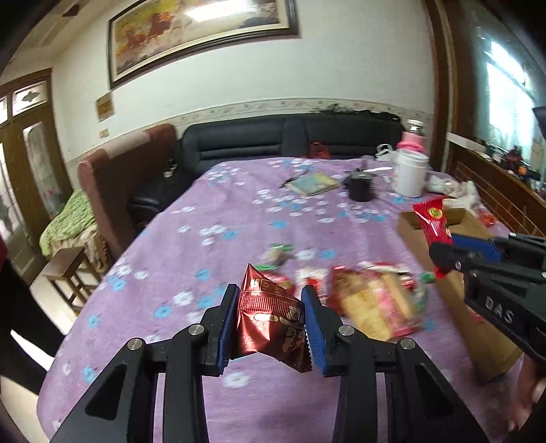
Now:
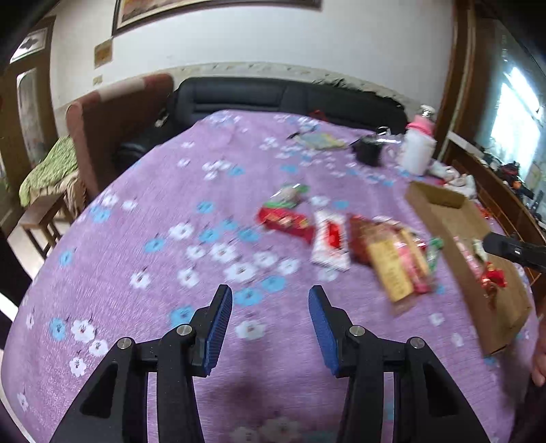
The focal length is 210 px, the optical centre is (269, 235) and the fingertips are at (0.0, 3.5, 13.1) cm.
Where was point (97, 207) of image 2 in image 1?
[114, 276]
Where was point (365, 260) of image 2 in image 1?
[342, 313]
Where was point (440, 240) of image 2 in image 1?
[430, 273]
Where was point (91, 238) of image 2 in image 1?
[112, 305]
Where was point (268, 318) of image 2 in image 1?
[251, 370]
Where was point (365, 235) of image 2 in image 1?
[340, 289]
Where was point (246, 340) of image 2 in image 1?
[231, 388]
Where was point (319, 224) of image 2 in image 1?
[301, 282]
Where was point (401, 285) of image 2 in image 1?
[378, 332]
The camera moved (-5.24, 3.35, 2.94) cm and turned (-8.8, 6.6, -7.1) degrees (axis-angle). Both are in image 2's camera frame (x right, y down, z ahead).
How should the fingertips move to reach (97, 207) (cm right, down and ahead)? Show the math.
In image 1: (114, 276)
Lens distortion: large, but it has little effect on this depth
With the camera's turn undone = (114, 276) rotated by (8.8, -6.6, 7.1) degrees = (73, 223)
Parallax in x = 73 − 97 = -24 px
Pixels from centre = 73 − 269 = -196 px
Depth = (focal length × move right − pixels from centre × move ahead) / parallax = (210 × (-5.24) − (-196) × 2.94) / (-24) = (-1100.4 − (-576.24)) / (-24) = -524.16 / (-24) = 21.8 cm
Right of the camera ≈ -24.1 cm
Down from the camera ≈ -3.9 cm
From the fingertips = (right, down, depth) − fingertips = (-24.1, -3.9, 21.8) − (0.0, 3.5, 13.1) = (-24.1, -7.4, 8.7) cm
Between the fingers? no
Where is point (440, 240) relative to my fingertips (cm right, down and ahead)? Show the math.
In image 1: (430, 273)
Lens distortion: too large to triangulate
Depth ≈ 22.7 cm
Right of the camera ≈ 24.6 cm
Down from the camera ≈ 0.7 cm
From the fingertips = (right, down, depth) − fingertips = (24.6, 0.7, 22.7) − (0.0, 3.5, 13.1) = (24.6, -2.8, 9.6) cm
Between the fingers? no
